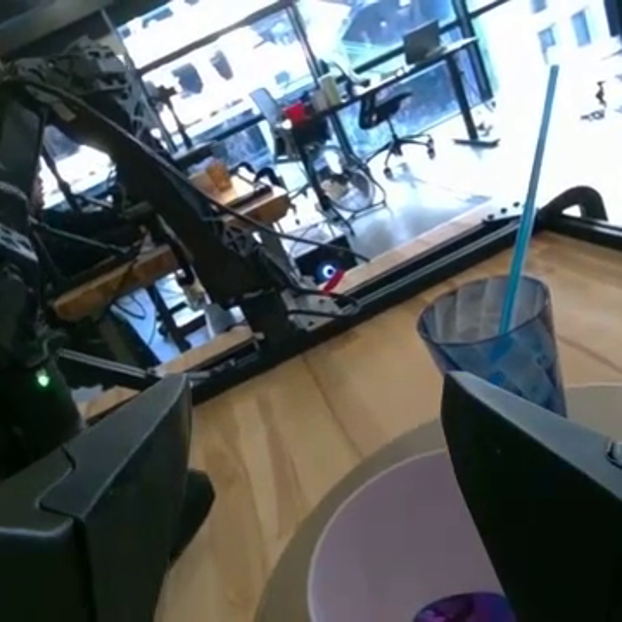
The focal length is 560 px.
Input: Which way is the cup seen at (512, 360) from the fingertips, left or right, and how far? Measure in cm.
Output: Right by 13.6 centimeters
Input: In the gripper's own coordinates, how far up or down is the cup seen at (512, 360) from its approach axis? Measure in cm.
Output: Down by 10.0 centimeters
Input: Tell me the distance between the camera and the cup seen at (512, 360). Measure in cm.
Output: 35.1 centimeters
